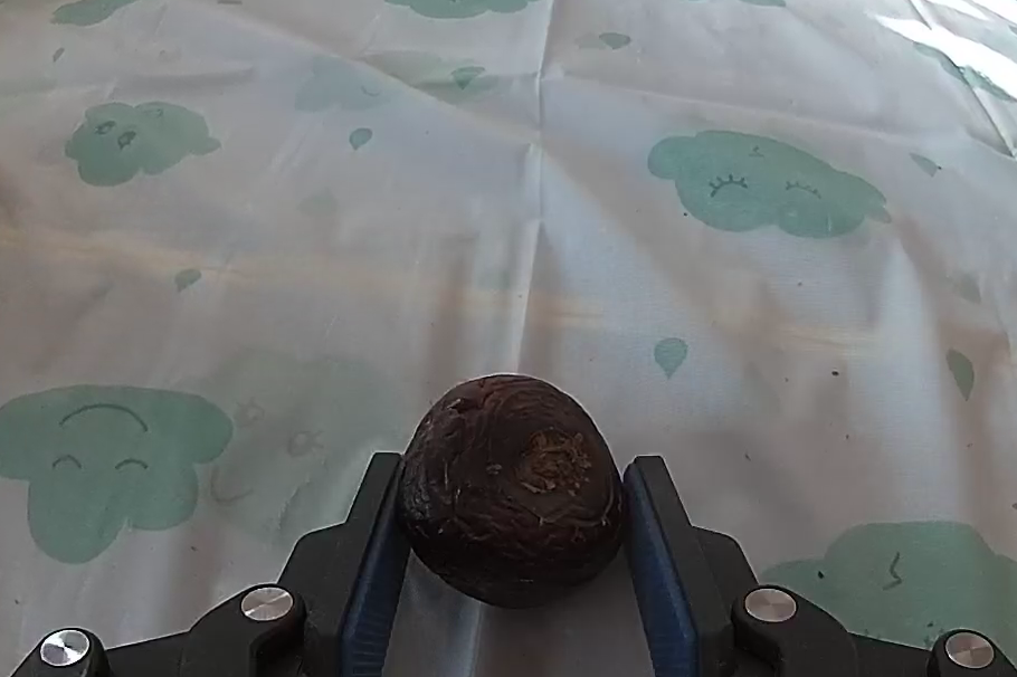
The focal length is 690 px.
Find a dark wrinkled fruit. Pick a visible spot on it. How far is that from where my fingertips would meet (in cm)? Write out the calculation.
Where the fingertips would meet: pixel (517, 484), depth ≈ 12.9 cm
Dark wrinkled fruit: pixel (512, 514), depth ≈ 10.1 cm
Forward = object depth − fingertip depth = 10.1 − 12.9 = -2.8 cm
Right of the fingertips ≈ -0.1 cm
Down from the fingertips ≈ -0.3 cm
Distance = √(forward² + right² + down²) = √((-2.8)² + (-0.1)² + (-0.3)²) = 2.8 cm
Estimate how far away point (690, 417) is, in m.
0.137
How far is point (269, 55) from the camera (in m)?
0.231
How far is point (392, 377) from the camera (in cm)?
14.4
